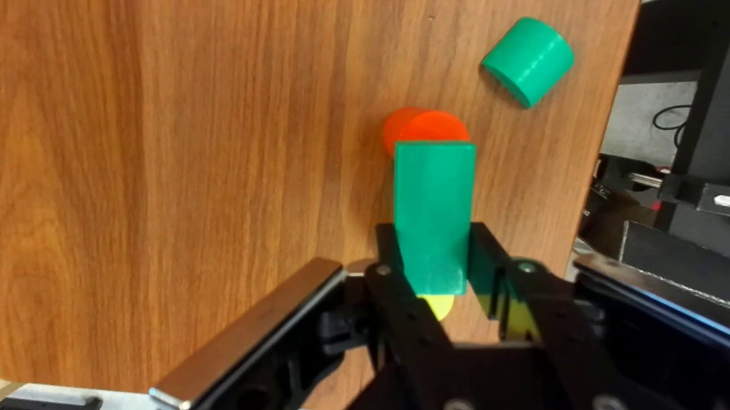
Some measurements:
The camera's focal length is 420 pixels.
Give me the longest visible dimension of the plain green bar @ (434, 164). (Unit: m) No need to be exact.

The physical length of the plain green bar @ (434, 164) comes to roughly 0.06 metres.

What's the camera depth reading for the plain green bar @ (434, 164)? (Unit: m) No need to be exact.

The plain green bar @ (434, 164) sits 0.16 metres from the camera.

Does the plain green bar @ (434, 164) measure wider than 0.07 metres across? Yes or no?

no

